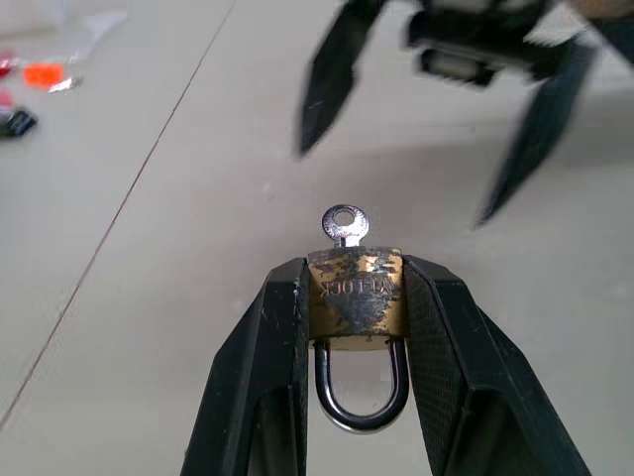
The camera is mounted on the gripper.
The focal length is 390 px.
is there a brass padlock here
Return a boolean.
true
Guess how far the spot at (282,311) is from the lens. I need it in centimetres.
About 7.0cm.
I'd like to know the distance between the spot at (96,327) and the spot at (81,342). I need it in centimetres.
My estimate is 0.9cm.
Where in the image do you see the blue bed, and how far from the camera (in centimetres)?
I'd need a view that shows the blue bed, and this one doesn't.
